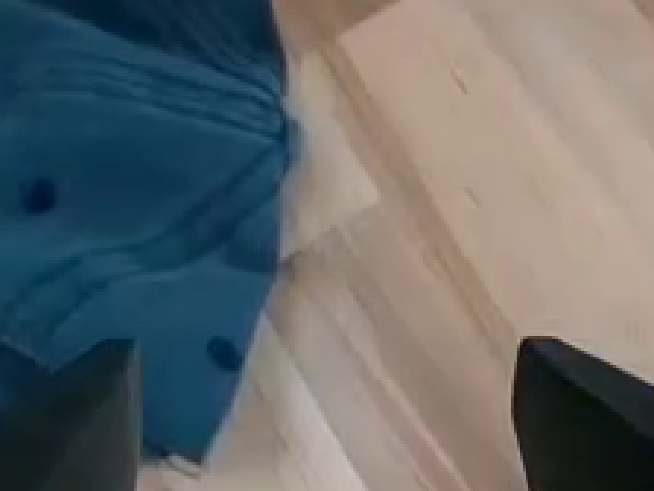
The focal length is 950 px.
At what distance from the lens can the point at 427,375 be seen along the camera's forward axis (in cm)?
24.7

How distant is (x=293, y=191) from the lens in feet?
0.87

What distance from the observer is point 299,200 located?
0.869 feet

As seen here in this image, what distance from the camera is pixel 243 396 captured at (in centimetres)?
25.1

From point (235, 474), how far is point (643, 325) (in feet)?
0.36

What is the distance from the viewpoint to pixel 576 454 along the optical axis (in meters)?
0.09

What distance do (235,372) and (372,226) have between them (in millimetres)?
54

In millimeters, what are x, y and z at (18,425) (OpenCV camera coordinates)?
(-26, 15, 79)

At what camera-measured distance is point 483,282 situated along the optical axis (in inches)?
9.95

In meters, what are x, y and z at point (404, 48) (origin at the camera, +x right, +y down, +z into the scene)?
(0.022, -0.057, 0.275)

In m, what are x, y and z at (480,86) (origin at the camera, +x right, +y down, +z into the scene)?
(0.042, -0.045, 0.269)

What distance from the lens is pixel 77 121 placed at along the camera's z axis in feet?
0.85

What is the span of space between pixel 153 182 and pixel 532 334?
0.353 feet

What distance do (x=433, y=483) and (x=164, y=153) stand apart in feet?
0.36

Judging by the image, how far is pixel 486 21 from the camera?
0.28 metres

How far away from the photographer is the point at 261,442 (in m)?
0.25

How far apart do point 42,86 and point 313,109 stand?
78 millimetres

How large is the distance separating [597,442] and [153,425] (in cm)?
17.3
